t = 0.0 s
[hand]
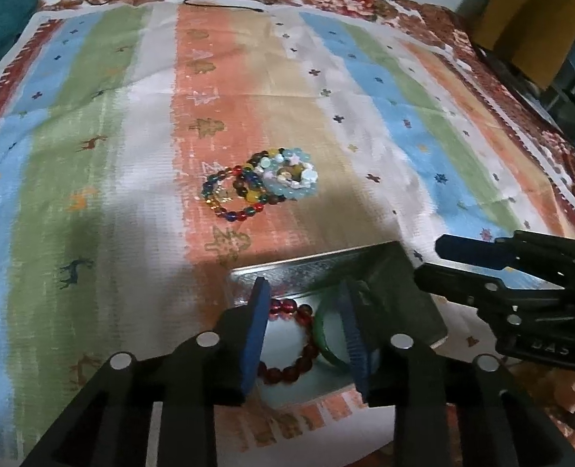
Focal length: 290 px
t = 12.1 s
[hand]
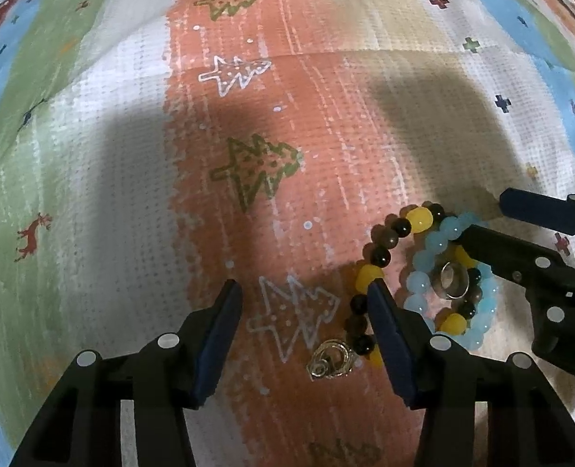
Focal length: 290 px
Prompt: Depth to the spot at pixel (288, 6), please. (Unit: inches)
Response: 6.4 inches

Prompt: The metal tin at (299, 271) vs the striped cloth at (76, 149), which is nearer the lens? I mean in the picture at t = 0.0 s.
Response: the metal tin

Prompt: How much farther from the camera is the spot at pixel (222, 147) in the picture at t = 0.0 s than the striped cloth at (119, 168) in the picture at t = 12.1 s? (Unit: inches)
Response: 7.1 inches

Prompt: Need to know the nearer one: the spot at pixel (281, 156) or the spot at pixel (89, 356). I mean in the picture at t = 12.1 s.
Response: the spot at pixel (89, 356)

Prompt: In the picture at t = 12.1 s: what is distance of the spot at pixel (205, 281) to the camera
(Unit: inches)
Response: 4.9 inches

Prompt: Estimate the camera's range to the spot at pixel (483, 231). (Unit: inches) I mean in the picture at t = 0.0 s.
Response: 13.5 inches

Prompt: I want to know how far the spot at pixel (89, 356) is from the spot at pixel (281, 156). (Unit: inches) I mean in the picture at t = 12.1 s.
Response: 4.6 inches

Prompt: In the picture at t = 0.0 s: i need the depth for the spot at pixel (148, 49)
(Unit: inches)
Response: 14.8 inches

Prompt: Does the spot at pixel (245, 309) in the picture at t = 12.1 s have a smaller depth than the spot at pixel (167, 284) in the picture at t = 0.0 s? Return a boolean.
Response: true

